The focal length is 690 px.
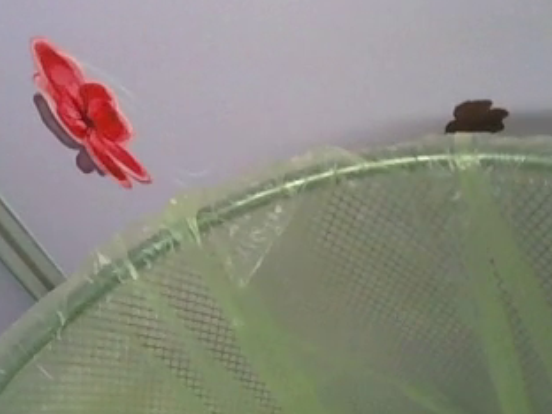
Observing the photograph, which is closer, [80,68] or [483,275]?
[483,275]

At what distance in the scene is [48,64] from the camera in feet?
1.438

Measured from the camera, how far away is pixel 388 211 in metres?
0.232

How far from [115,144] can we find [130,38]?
10.1 cm

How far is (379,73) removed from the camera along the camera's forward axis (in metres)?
0.319

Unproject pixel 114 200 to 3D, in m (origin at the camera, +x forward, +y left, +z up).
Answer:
(0.520, 0.123, 0.005)

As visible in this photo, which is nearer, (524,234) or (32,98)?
(524,234)

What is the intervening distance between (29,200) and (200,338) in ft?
1.286

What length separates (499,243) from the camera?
0.218 m

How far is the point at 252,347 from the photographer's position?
0.853 ft

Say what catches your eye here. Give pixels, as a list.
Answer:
- clear liner (225, 252)

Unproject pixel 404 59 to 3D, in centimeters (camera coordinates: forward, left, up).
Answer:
(30.7, -5.7, 6.6)

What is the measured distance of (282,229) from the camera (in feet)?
0.792

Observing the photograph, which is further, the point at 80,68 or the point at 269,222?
the point at 80,68

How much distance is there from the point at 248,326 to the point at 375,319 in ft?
0.157

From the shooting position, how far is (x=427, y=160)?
0.707 feet

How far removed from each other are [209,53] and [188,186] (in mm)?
120

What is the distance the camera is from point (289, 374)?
269 mm
